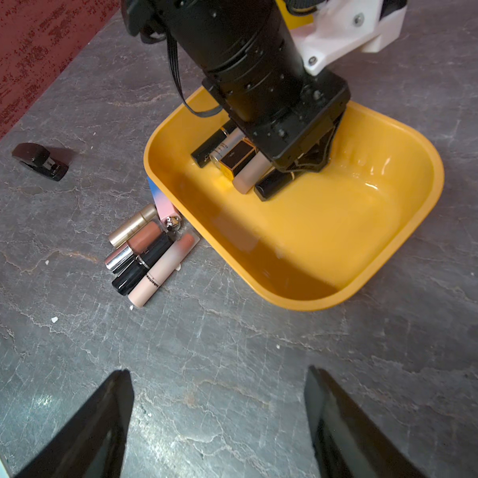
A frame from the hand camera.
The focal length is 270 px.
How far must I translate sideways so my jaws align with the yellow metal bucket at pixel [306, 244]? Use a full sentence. I need to move sideways to line up with the yellow metal bucket at pixel [306, 244], and the move is 85 millimetres to the right.
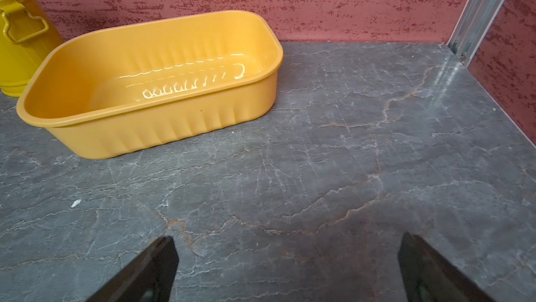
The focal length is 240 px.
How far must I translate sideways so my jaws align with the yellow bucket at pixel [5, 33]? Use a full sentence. I need to move sideways to line up with the yellow bucket at pixel [5, 33], and the move is 321 millimetres to the left.
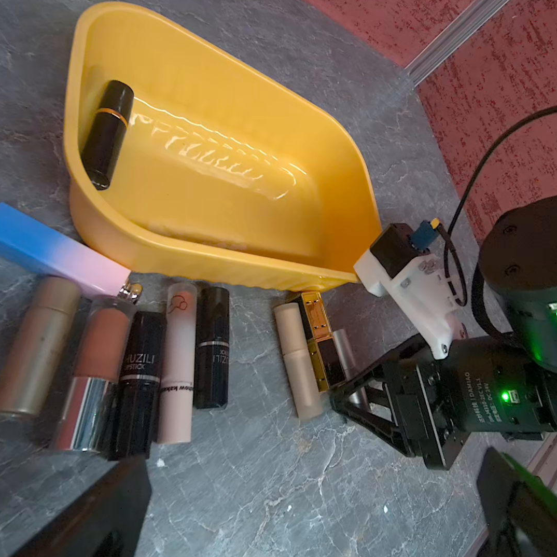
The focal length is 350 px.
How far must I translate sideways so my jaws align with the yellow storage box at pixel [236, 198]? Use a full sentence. I need to move sideways to line up with the yellow storage box at pixel [236, 198], and the move is 68 millimetres to the left.
